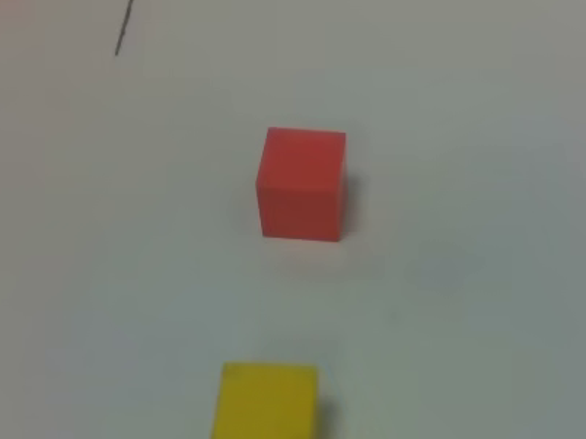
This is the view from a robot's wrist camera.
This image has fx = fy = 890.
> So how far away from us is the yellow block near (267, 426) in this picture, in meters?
Looks like 0.362 m.
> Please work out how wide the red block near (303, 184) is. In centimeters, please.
Something like 4.3 cm.
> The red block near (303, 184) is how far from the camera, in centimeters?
That's 43.7 cm.
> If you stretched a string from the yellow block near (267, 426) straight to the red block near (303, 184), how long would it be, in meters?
~0.135 m
